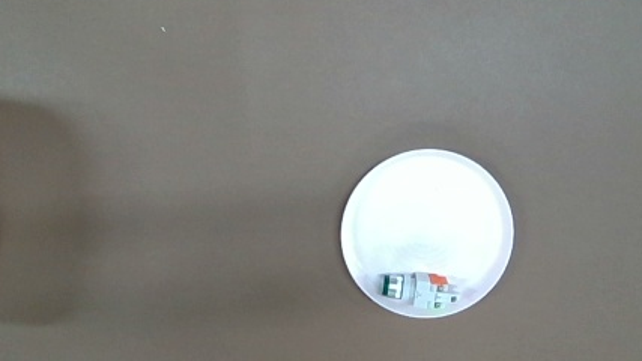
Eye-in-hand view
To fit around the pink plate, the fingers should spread 18.6 cm.
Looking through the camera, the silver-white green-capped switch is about 61.7 cm away.
